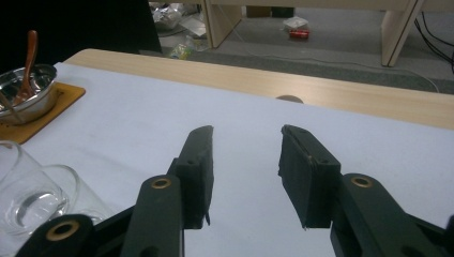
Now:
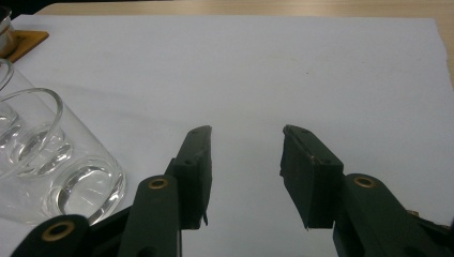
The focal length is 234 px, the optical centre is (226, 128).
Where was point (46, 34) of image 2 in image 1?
[83, 91]
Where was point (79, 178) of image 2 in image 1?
out of view
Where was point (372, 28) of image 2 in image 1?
[401, 134]
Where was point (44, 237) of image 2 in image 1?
on the gripper
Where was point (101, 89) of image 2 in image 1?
[139, 168]
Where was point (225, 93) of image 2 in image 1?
[263, 193]
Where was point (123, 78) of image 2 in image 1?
[161, 158]
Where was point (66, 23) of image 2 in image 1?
[102, 79]
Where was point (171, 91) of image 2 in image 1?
hidden
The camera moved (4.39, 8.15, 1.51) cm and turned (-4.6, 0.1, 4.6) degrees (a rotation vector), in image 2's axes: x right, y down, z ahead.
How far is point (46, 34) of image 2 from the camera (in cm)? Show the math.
Same point in image 1: (83, 91)
Lens distortion: small
With the camera's turn undone = (83, 91) rotated by (4.6, -0.1, -4.6) degrees = (77, 83)
Shift in y = 83 - 34 = 49 px
Pixels from centre = 83 - 128 = -45 px
Depth = (focal length × move down - pixels from centre × move ahead) / shift = (234 × 8.15 - (-45) × 1.51) / 49 = (1907.1 - (-67.95)) / 49 = 1975.05 / 49 = 40.3 cm
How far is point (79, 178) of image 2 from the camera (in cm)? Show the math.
Same point in image 1: out of view, so can't triangulate
Depth ≈ 19.4 cm
